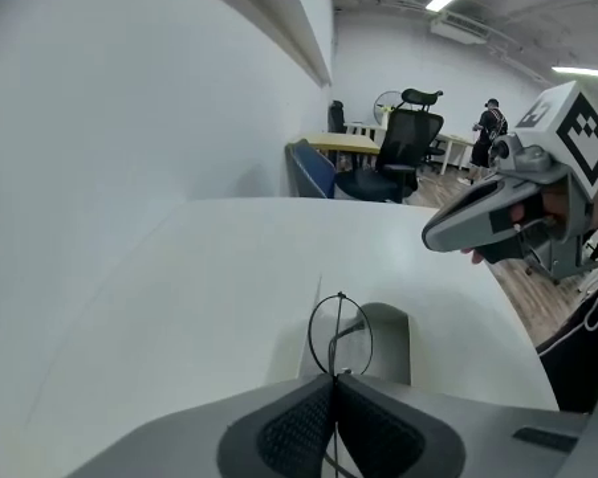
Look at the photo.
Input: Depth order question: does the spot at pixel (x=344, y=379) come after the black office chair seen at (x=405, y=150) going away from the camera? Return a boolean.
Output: False
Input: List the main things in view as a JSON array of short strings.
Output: ["table", "gripper jaws", "wire whisk-like object", "open container", "second hand-held gripper", "cube with printed markers", "office chair", "desk", "fan", "person", "ceiling lights"]
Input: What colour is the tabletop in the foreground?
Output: White
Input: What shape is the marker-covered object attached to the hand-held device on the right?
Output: It is shaped like a cube.
